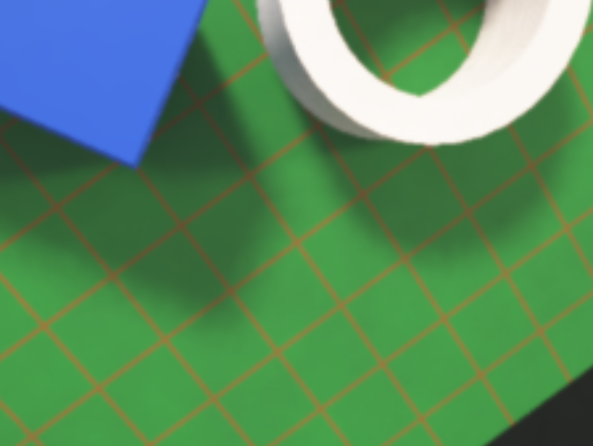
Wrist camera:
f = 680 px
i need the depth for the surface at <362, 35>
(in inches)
11 in
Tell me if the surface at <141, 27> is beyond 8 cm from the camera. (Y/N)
Y
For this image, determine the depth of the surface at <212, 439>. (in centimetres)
28 cm
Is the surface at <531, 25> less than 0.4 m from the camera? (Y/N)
Y
